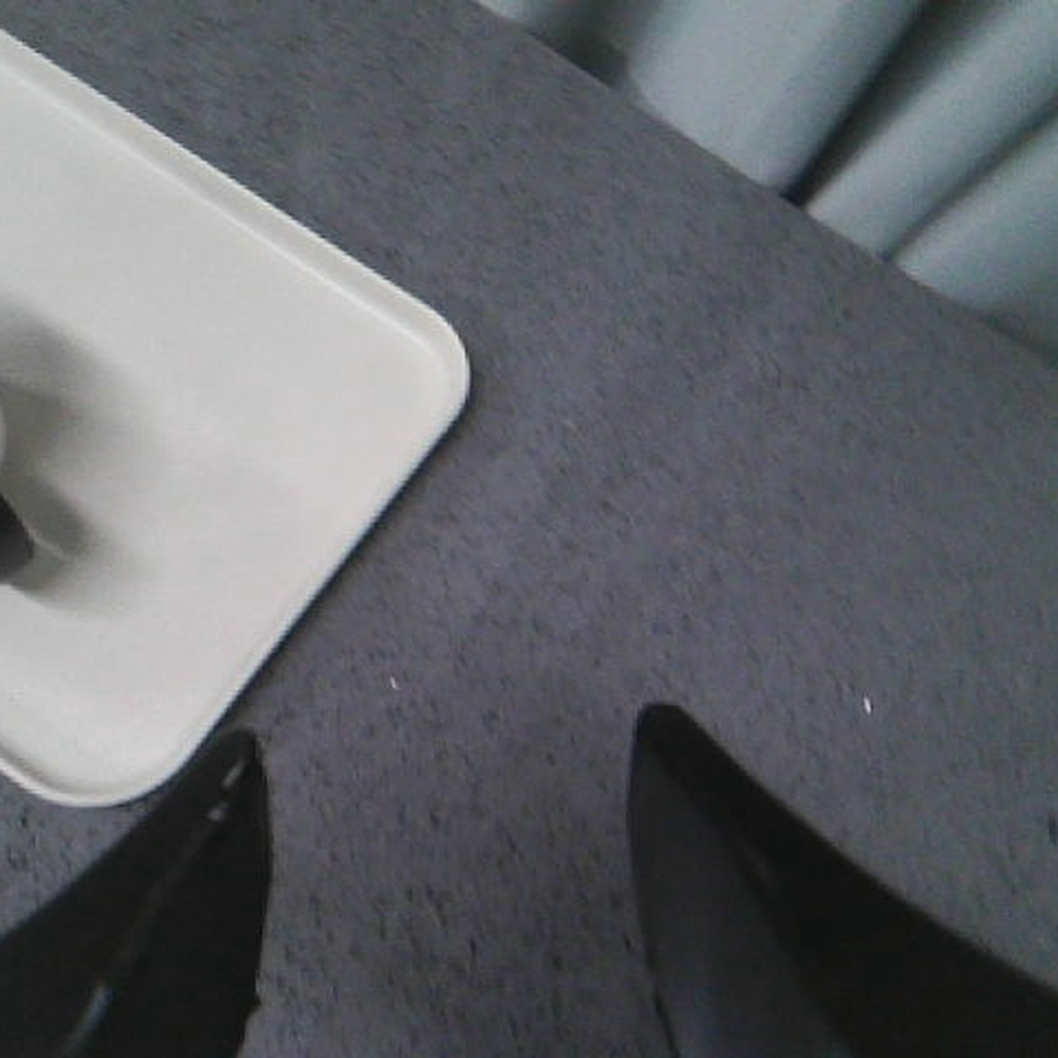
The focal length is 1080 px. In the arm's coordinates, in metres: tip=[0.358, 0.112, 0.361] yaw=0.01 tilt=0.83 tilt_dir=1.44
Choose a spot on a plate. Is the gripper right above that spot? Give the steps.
Plate: pixel (250, 375)
Going straight down, the gripper lands at: (346, 964)
Gap right in the image ≈ -0.042 m
Gap up in the image ≈ 0.200 m
Image right, in the arm's axes = (cos(yaw), sin(yaw)) = (cos(0.01), sin(0.01)) = (1.000, 0.010)
Image up, in the arm's axes = (-sin(yaw), cos(yaw)) = (-0.010, 1.000)
Move = gap right × image right + gap up × image up = -0.042 × (1.000, 0.010) + 0.200 × (-0.010, 1.000) = (-0.044, 0.200) m
Target = tip + move = (0.358, 0.112) + (-0.044, 0.200) = (0.314, 0.312) m
Distance to move = √((-0.044)² + 0.200²) = 0.205 m
Lined up (within 0.02 m)? 0.205 ≥ 0.02, so no
